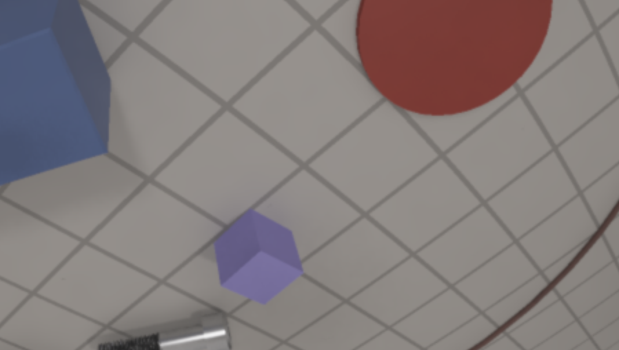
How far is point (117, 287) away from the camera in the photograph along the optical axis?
0.313 meters

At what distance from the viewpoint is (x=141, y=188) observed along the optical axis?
0.897 feet

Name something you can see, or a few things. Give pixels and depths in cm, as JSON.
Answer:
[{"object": "coaster", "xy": [454, 15], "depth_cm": 24.9}, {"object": "bolt", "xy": [170, 342], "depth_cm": 33.0}]

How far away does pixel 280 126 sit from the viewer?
0.887 ft

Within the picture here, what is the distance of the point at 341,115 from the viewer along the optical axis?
27.5cm

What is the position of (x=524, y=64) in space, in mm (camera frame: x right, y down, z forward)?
(106, -54, 275)

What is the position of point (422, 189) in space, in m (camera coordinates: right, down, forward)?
(0.062, 0.007, 0.319)

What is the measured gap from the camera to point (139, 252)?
0.300m

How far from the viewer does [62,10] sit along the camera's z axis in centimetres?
18.0

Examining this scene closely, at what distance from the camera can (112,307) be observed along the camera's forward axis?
0.324 metres

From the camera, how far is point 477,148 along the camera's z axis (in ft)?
1.015
